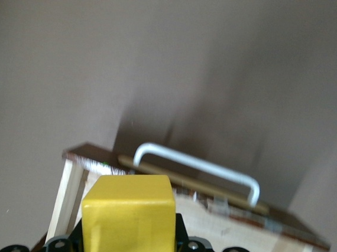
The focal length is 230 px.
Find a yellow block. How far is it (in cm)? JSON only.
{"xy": [129, 227], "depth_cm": 13.0}
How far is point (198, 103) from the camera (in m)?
0.414
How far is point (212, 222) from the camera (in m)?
0.334
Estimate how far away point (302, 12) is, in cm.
36.3
